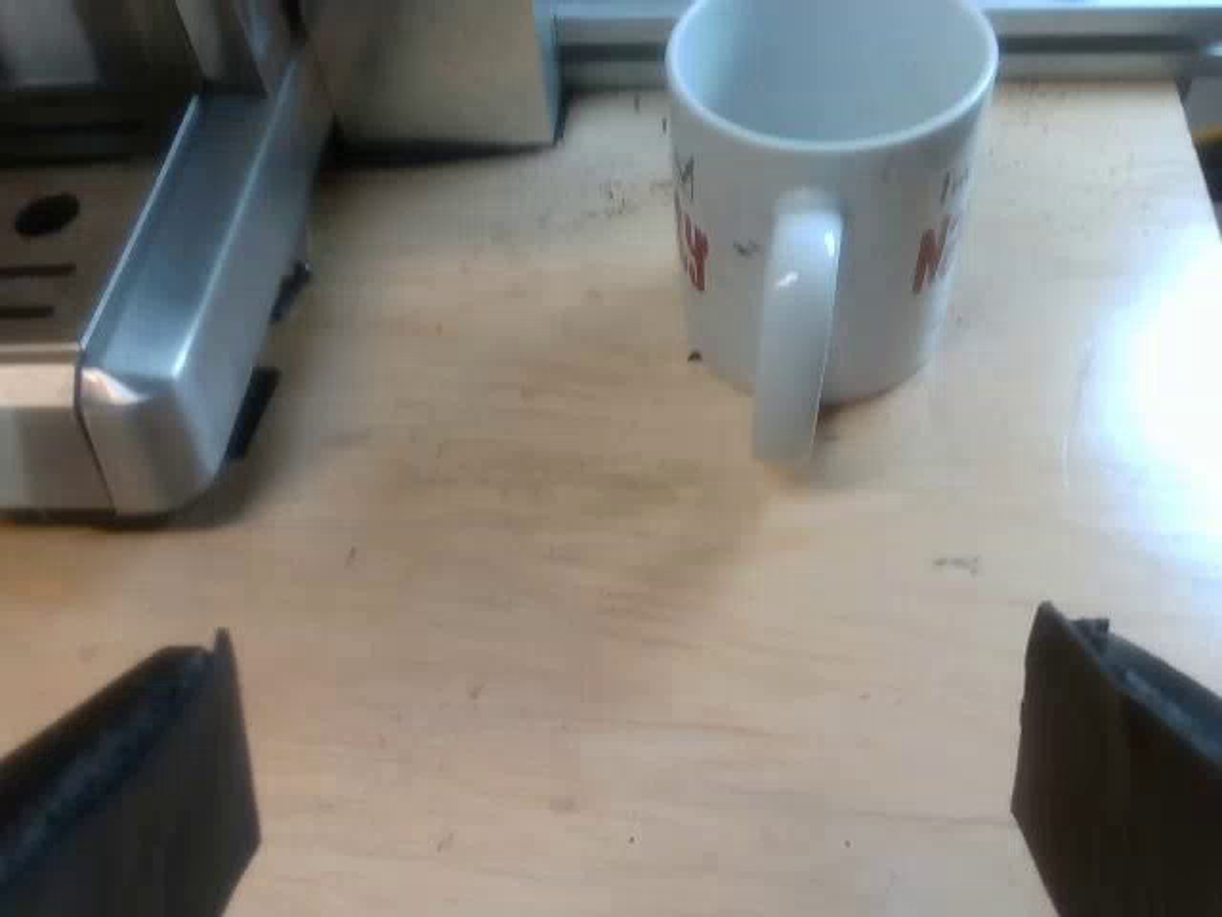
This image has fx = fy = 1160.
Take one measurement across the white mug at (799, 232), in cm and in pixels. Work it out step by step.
Physical size ~ 7.4 cm
Edge pixels: (678, 232), (959, 232)
Size in pixels = 959 - 678 = 281 px
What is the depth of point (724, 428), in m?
0.339
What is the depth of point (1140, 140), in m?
0.400
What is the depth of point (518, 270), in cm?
38.7
